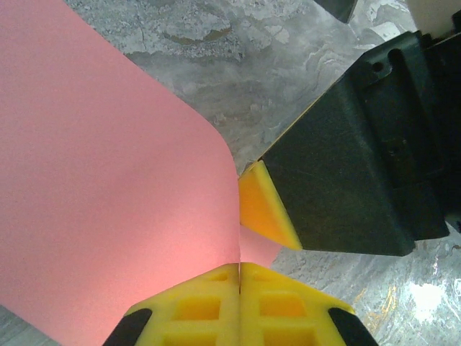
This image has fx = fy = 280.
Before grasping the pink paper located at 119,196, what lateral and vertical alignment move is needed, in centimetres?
Left by 5.0 cm, up by 1.2 cm
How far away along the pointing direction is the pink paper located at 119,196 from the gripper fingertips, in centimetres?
3.3 cm
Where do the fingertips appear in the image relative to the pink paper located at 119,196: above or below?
Below
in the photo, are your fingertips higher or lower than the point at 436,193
Lower
